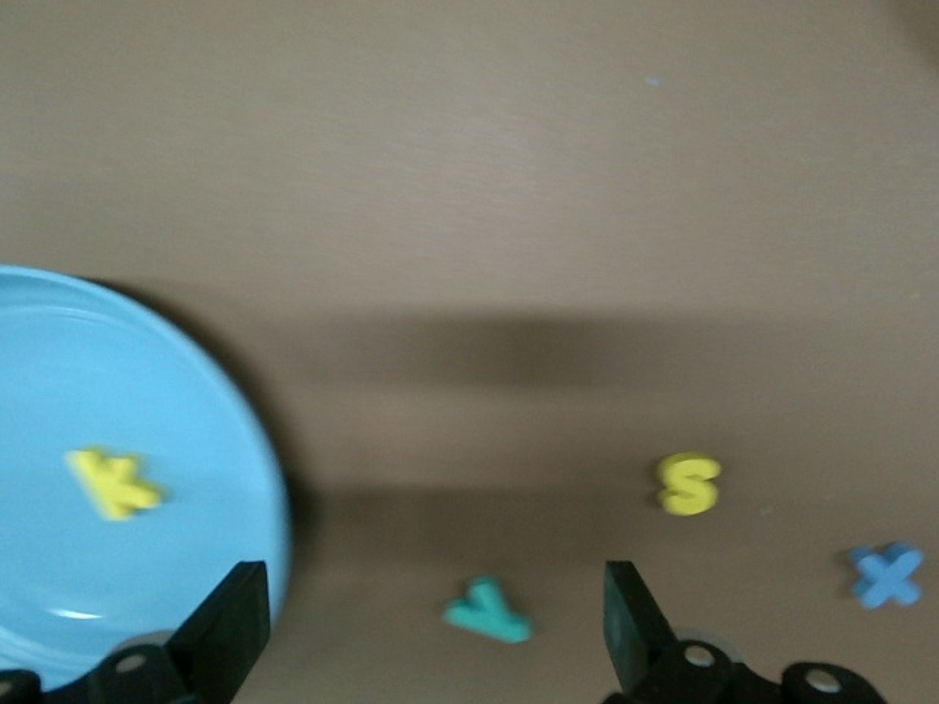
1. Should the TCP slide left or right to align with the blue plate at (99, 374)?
left
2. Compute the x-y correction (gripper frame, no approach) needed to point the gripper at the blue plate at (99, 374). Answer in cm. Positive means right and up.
[-14.3, 5.0]
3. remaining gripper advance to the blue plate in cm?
7.0
